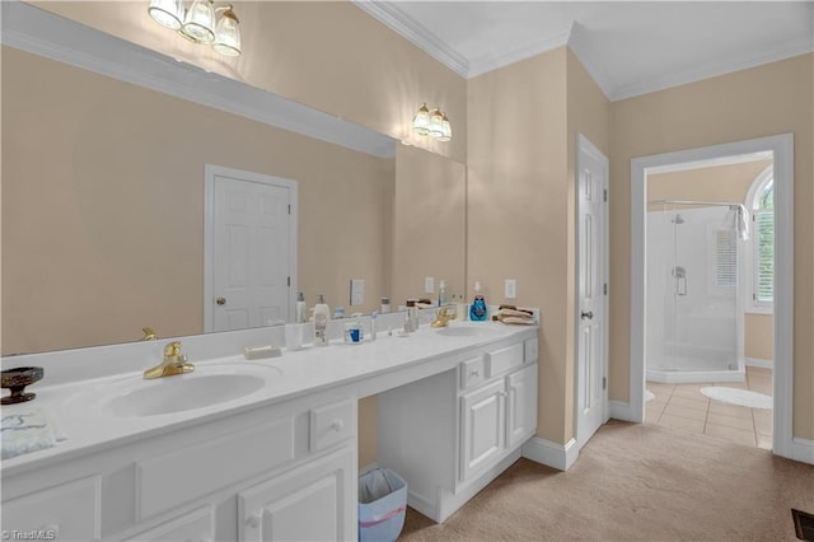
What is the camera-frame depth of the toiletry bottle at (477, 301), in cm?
265.8
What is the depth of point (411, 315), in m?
2.297
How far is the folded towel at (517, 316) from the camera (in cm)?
245.9
